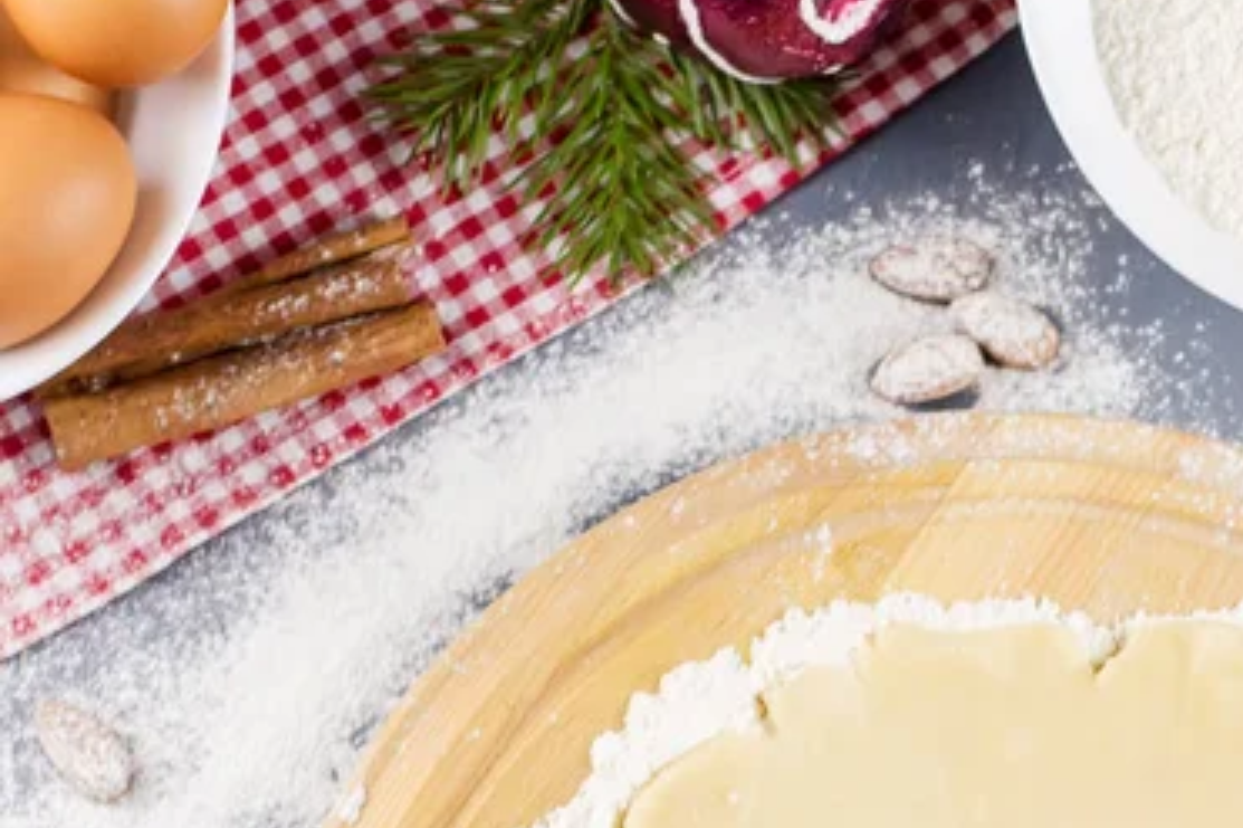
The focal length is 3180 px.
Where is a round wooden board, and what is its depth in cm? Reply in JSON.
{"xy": [956, 538], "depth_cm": 63.0}
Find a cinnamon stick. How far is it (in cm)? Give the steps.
Pixel: (236, 383)
Opposite edges: (55, 437), (437, 326)
Size in the image = √((437 - 55)² + (437 - 326)²) = 398 px
Actual size ≈ 7.8 cm
Depth = focal length · actual size / size in the image = 3180 · 7.8 / 398 = 62.3 cm
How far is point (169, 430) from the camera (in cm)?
62.4
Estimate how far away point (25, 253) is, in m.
0.565
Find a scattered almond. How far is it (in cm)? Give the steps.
Pixel: (933, 269)
Opposite edges: (872, 269), (990, 266)
Size in the image = √((990 - 872)² + (269 - 266)²) = 118 px
Actual size ≈ 2.3 cm
Depth = focal length · actual size / size in the image = 3180 · 2.3 / 118 = 62.0 cm
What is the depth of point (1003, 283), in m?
0.643
